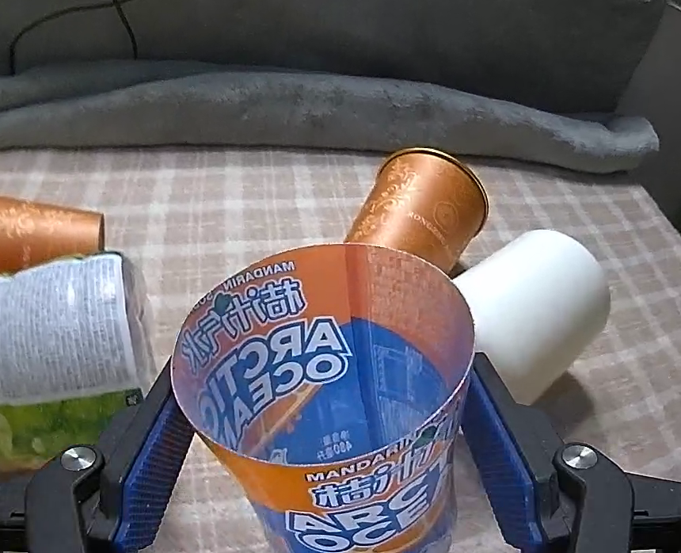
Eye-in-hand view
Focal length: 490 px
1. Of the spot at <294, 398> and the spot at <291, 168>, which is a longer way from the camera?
the spot at <291, 168>
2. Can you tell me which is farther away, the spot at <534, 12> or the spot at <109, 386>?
the spot at <534, 12>
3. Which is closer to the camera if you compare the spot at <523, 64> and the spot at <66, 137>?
the spot at <66, 137>
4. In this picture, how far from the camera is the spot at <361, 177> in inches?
14.2 inches
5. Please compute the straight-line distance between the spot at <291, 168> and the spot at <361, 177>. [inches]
2.1 inches
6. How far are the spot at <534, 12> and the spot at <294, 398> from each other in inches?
15.4 inches
